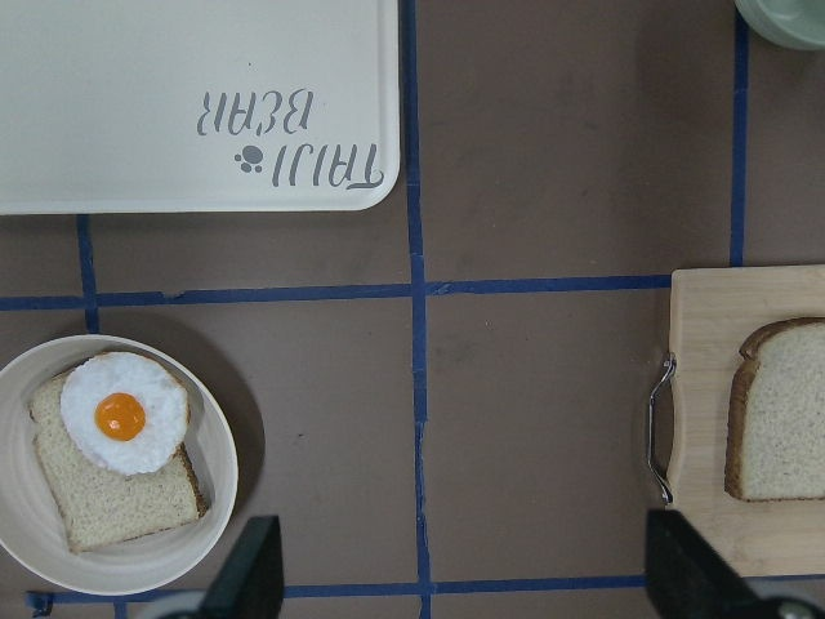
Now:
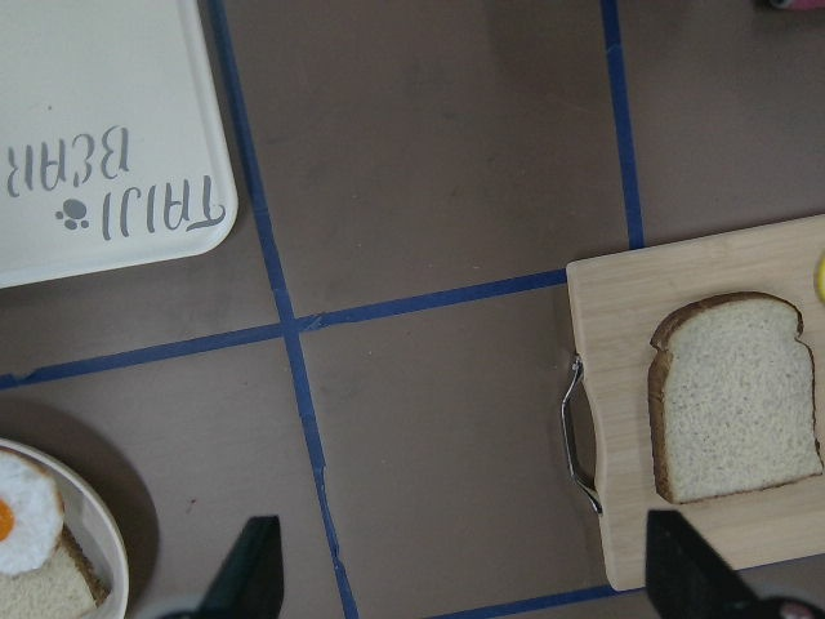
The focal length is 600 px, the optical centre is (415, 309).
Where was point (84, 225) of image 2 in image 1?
[258, 169]
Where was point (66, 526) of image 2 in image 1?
[184, 439]
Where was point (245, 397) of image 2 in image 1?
[367, 346]
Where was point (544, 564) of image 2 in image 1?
[608, 545]
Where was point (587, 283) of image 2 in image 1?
[691, 288]
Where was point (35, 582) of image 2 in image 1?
[145, 486]
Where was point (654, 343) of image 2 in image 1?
[743, 351]
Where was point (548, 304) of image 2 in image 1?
[650, 305]
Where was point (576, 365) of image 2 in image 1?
[669, 362]
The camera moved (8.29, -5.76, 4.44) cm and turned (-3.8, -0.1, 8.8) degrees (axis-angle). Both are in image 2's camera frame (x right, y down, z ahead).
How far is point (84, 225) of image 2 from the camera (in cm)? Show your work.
Same point in image 1: (258, 169)
Lens distortion: small
Corrected for the turn = (258, 169) rotated by (3.8, 0.1, -8.8) degrees = (234, 153)
Parallax in x = 234 - 84 = 150 px
Pixels from centre = 234 - 415 = -181 px
Depth = (focal length · move right - pixels from centre · move ahead) / parallax = (600 · 8.29 - (-181) · 4.44) / 150 = (4974 - (-803.64)) / 150 = 5777.64 / 150 = 38.5 cm
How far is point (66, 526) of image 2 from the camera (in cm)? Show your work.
Same point in image 1: (184, 439)
Lens distortion: small
Corrected for the turn = (184, 439) rotated by (3.8, 0.1, -8.8) degrees = (208, 431)
Parallax in x = 208 - 66 = 142 px
Pixels from centre = 208 - 415 = -207 px
Depth = (focal length · move right - pixels from centre · move ahead) / parallax = (600 · 8.29 - (-207) · 4.44) / 142 = (4974 - (-919.08)) / 142 = 5893.08 / 142 = 41.5 cm
